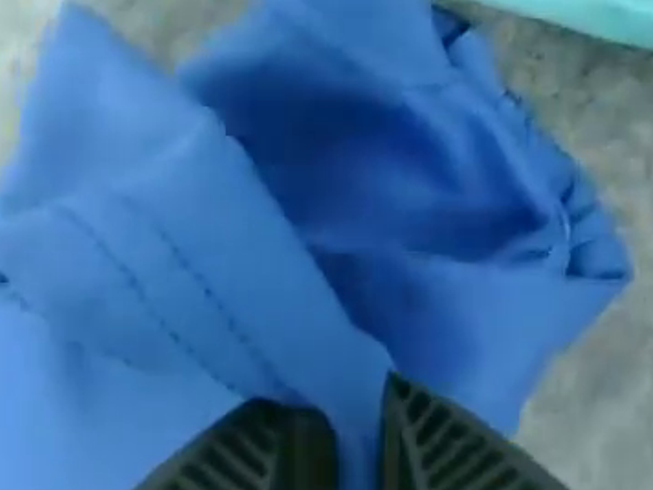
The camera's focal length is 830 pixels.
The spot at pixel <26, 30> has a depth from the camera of 25.2 cm.
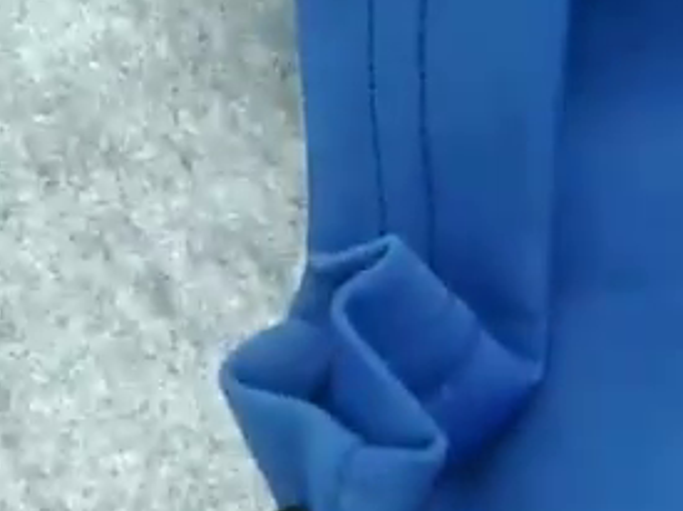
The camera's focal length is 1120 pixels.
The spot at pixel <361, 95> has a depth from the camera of 15.4 cm.
